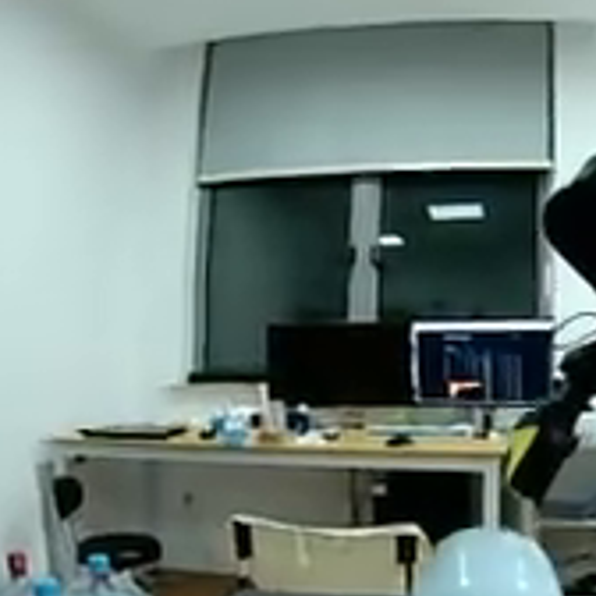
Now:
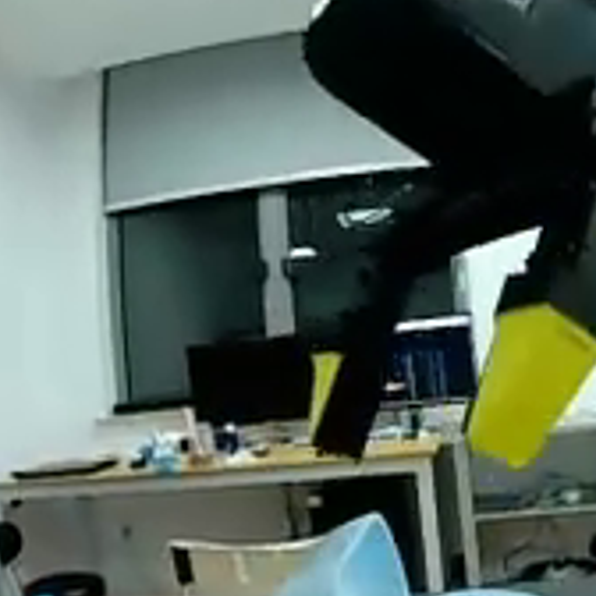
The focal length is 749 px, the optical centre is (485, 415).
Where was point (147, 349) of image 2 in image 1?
[227, 321]
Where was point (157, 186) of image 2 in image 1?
[253, 162]
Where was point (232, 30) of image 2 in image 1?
[340, 15]
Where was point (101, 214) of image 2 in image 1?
[193, 184]
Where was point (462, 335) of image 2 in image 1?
[543, 340]
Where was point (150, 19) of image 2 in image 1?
out of view
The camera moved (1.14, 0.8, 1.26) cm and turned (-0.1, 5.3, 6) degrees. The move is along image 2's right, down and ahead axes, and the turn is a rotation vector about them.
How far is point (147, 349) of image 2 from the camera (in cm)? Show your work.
In image 1: (227, 321)
Lens distortion: too large to triangulate
Depth: about 305.8 cm
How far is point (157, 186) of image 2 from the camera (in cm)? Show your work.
In image 1: (253, 162)
Lens distortion: too large to triangulate
Depth: about 294.9 cm
